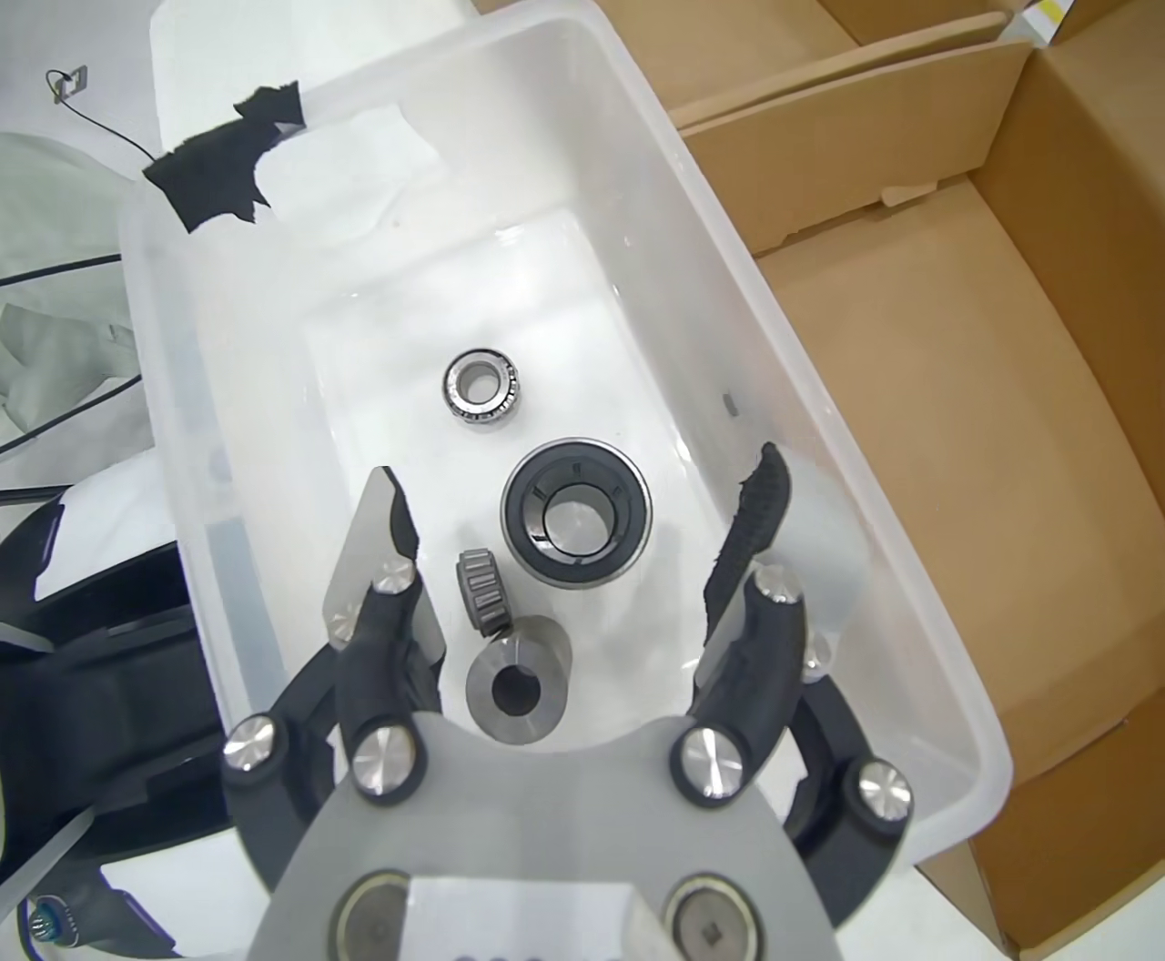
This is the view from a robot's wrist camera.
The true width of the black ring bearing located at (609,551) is 5.1 centimetres.
